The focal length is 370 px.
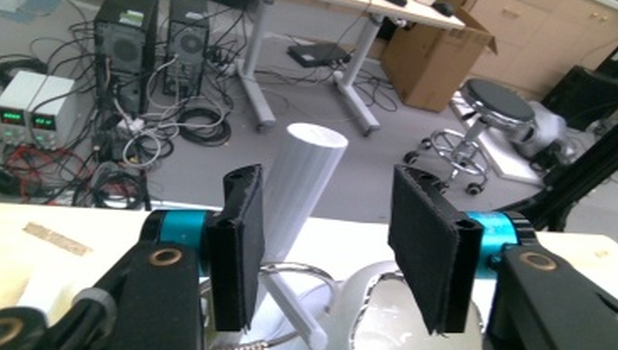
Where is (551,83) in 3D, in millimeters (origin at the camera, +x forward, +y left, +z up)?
(3062, -1966, 741)

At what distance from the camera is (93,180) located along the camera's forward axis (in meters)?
1.121

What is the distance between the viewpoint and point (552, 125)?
2.125 m

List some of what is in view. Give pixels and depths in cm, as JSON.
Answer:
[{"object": "white cylinder handle", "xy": [303, 183], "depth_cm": 12.4}, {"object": "thin white rod", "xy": [292, 310], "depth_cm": 12.6}]

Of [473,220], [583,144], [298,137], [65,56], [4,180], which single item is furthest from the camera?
[583,144]

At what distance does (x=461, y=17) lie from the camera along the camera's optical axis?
7.257 feet

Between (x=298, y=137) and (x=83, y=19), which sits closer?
(x=298, y=137)

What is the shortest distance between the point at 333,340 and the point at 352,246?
0.658 feet

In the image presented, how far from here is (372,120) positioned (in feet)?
6.243

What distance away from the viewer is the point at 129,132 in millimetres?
1311

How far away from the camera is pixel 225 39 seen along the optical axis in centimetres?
213.0

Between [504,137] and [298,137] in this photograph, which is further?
[504,137]

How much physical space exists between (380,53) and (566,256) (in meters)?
2.283

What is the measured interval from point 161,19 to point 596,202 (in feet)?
8.658

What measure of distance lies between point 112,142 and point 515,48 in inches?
110.70

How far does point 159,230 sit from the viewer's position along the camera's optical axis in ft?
0.257

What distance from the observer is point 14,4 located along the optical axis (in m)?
1.693

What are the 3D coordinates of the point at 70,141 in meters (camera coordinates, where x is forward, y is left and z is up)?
(1.203, 0.813, 0.115)
